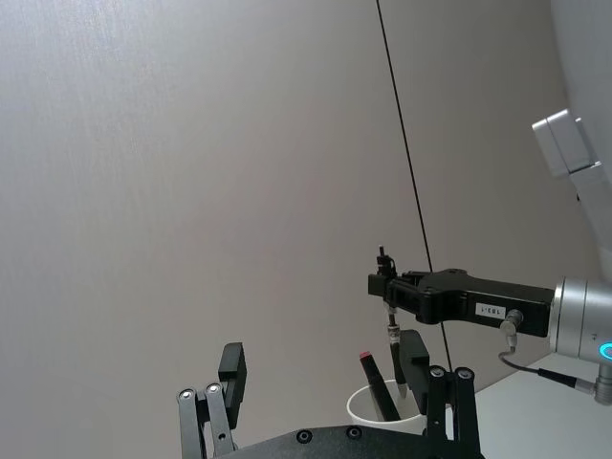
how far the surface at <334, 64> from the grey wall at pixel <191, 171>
0.24m.
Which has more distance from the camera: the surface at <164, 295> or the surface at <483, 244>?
The surface at <483, 244>.
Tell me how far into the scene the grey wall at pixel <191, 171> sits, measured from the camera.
0.41m.
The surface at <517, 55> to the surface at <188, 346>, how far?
0.68m.
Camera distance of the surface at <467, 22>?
0.59m.
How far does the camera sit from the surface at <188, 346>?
0.39m.
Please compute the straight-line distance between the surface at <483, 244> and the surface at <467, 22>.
0.35m.
